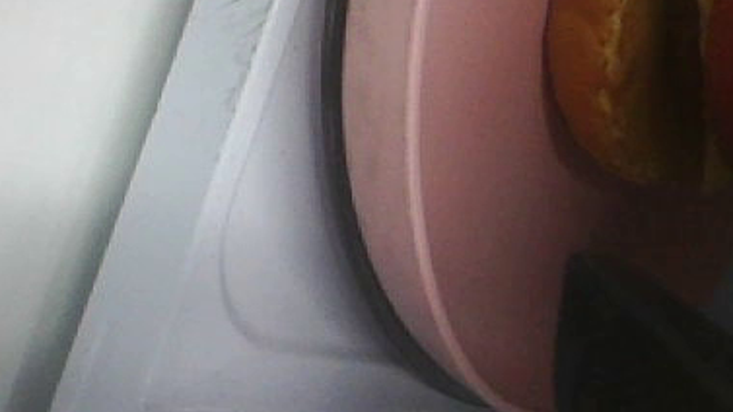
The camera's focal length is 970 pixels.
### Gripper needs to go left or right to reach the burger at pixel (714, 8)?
Easy: right.

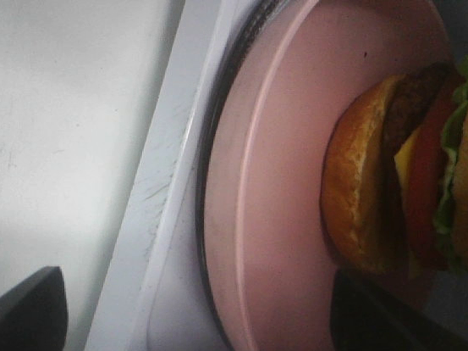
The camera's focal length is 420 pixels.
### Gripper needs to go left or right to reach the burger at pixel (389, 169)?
Easy: right.

